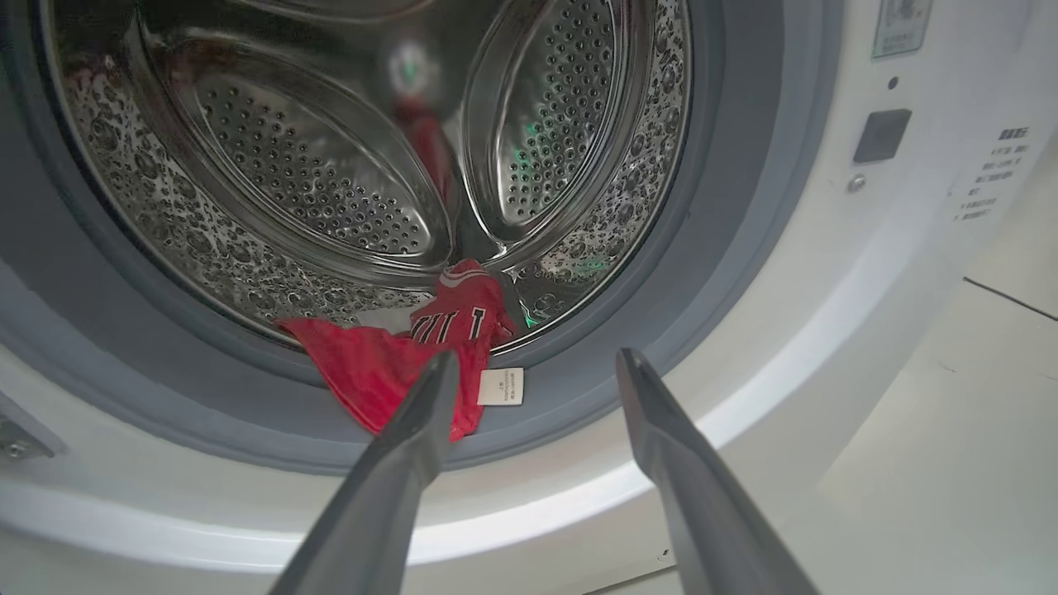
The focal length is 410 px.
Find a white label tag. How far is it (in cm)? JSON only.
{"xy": [501, 381], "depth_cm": 25.4}
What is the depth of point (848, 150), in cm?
16.7
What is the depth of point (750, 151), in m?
0.163
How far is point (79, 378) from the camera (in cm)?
14.4
